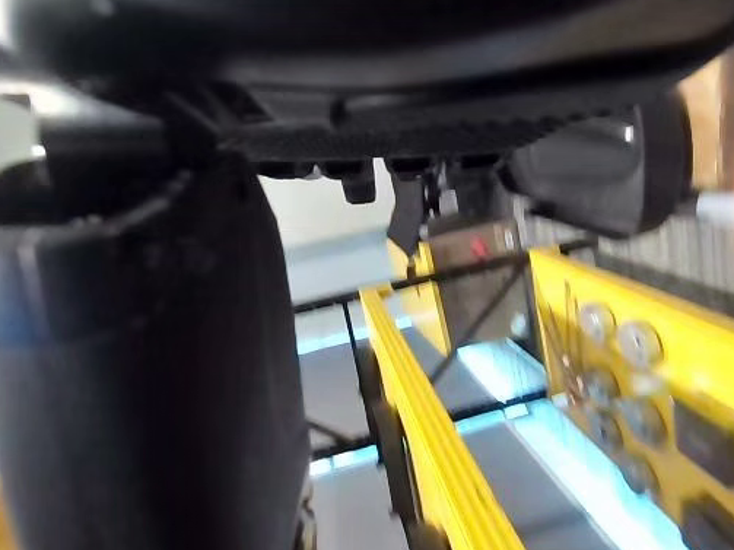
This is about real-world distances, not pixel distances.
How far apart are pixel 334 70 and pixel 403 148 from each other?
0.028 meters

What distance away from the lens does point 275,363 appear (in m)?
0.067

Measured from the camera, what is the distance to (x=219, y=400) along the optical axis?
5.6cm

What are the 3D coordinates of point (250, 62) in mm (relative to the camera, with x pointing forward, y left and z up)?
(51, 14, 25)

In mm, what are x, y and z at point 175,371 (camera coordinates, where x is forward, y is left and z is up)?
(49, 22, -11)

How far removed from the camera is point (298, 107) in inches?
2.35

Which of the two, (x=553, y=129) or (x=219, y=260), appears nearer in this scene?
(x=219, y=260)

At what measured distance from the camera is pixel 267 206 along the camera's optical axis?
0.070 metres

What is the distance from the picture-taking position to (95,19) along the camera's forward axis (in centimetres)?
4.6

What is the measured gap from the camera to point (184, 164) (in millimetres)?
54

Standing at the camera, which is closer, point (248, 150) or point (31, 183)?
point (31, 183)

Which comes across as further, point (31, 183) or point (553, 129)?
point (553, 129)

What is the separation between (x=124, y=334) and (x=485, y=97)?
0.179ft

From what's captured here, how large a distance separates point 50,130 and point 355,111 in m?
0.038

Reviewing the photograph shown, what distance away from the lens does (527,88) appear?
6.1 centimetres

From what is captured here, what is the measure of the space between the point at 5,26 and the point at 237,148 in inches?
1.18

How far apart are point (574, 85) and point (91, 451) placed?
7.4 cm

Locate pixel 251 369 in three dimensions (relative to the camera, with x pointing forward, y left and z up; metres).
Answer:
(0.062, 0.016, -0.013)

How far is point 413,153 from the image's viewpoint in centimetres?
8.4

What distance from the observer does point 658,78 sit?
6.2cm
